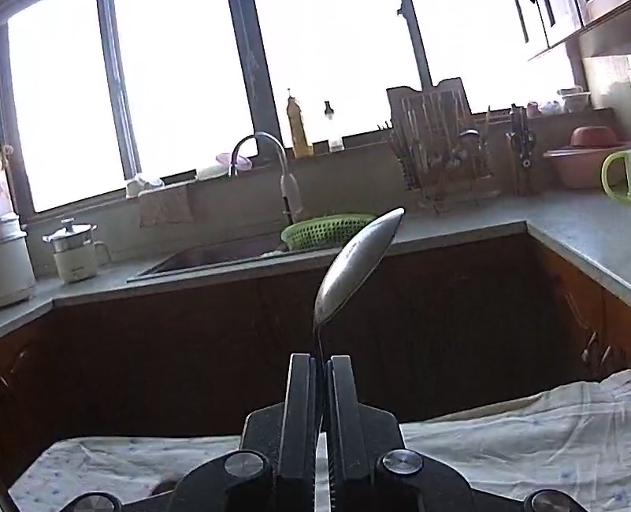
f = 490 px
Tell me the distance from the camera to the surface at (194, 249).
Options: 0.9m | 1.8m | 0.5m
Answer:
1.8m
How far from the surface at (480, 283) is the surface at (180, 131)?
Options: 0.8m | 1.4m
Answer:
1.4m
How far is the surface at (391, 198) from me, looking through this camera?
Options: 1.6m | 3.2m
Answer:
1.6m
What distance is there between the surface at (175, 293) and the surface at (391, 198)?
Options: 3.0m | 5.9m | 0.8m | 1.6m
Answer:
0.8m
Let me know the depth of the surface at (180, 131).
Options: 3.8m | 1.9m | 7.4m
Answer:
1.9m
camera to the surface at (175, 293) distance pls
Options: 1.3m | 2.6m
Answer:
1.3m
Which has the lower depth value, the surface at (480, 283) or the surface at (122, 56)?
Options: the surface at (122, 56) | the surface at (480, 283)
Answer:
the surface at (480, 283)
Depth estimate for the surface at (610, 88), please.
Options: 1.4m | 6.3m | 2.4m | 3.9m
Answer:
1.4m
